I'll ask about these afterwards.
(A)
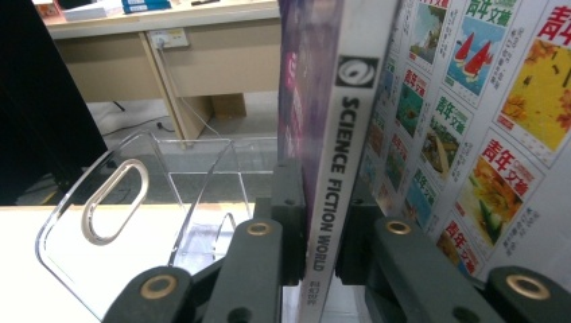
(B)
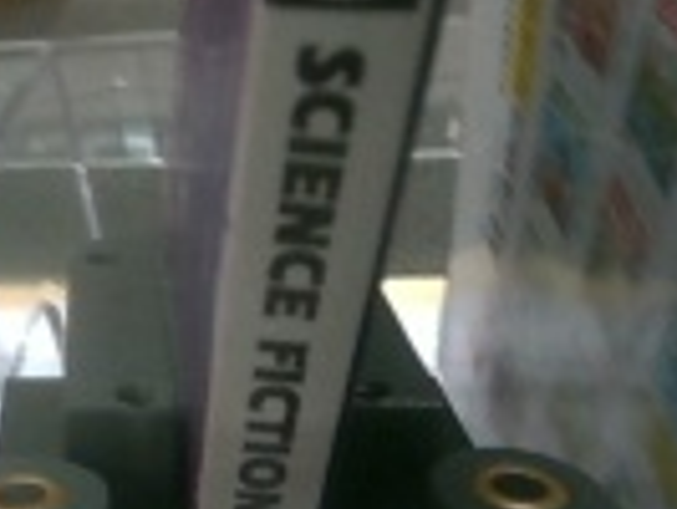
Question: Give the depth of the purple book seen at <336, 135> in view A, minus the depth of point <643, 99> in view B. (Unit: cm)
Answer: -13.7 cm

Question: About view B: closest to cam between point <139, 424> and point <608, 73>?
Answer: Point <139, 424>

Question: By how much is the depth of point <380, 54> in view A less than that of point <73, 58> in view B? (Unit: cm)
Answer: 23.3 cm

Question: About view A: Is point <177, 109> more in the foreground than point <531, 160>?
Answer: No

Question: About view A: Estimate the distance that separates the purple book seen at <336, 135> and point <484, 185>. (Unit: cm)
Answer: 6.8 cm

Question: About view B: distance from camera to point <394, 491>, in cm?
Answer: 8.0 cm

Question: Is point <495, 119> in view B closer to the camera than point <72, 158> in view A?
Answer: Yes

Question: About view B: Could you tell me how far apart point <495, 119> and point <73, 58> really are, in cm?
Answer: 10.6 cm

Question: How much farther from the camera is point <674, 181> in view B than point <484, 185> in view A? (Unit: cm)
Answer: 8.8 cm

